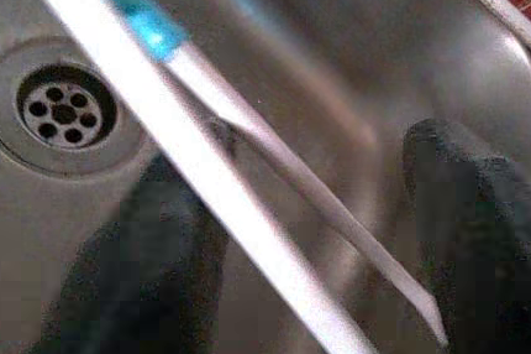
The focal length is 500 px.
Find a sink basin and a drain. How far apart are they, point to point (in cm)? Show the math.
Sink basin: at (340, 26), depth ≈ 33.8 cm
Drain: at (54, 115), depth ≈ 28.7 cm
Gap in the image plane ≈ 18.1 cm
Depth gap = 33.8 - 28.7 = 5.1 cm
Total distance = sqrt(gap in the image plane^2 + depth gap^2) = sqrt(18.1^2 + 5.1^2) = 18.8 cm
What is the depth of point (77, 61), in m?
0.30
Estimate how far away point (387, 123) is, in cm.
34.9
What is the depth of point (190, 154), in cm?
6.8
